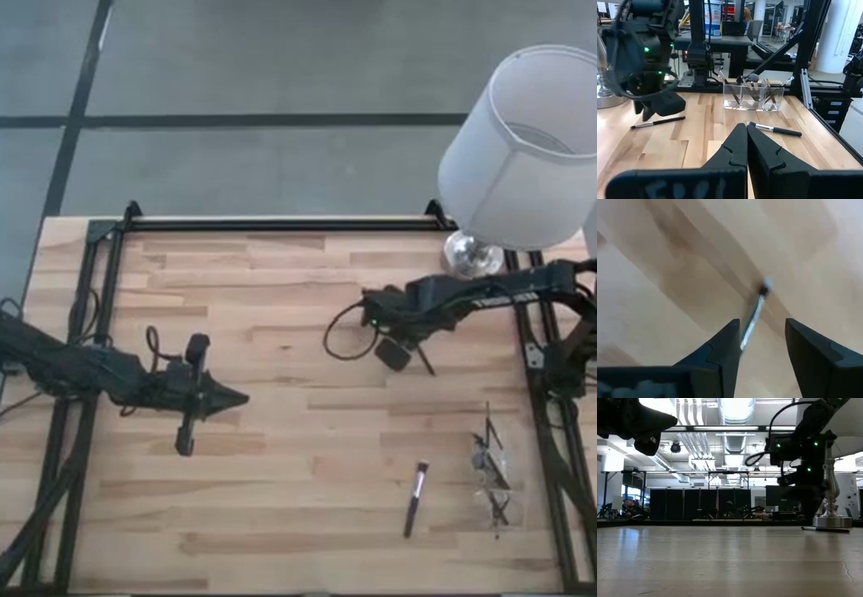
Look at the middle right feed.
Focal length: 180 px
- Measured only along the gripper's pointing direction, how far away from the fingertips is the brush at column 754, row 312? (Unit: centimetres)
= 3.1
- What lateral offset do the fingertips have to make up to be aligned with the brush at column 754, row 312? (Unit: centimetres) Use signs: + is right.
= -0.6
